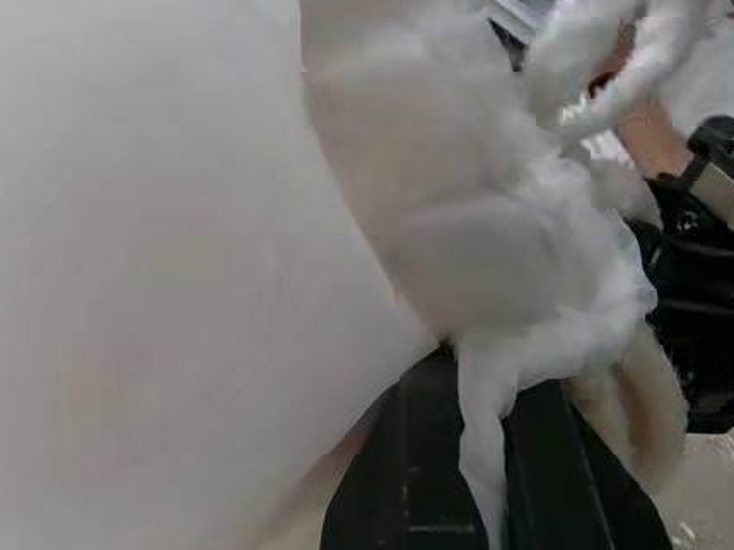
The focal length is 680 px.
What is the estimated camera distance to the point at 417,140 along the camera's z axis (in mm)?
78

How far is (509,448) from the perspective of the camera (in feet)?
0.219

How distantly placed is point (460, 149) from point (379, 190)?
1.0 centimetres

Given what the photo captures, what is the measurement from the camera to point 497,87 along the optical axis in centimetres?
8.0

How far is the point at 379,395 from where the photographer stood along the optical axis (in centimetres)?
7.8

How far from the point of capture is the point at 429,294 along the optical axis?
0.078 meters

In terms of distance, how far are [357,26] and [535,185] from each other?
2.8 centimetres

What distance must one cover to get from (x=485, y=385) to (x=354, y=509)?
0.019m

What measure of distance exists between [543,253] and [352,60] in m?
0.031

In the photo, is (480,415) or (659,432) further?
(659,432)

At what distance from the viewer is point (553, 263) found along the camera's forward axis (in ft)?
0.261

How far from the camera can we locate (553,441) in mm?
67

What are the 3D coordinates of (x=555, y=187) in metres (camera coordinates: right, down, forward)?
(0.023, -0.011, 0.081)

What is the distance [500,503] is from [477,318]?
2.2 centimetres

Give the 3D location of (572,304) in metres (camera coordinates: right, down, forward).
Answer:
(0.025, 0.004, 0.081)

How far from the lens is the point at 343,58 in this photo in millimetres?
80

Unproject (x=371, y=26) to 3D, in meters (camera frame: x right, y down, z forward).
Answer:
(0.001, -0.029, 0.080)

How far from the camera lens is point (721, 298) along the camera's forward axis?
0.114 meters
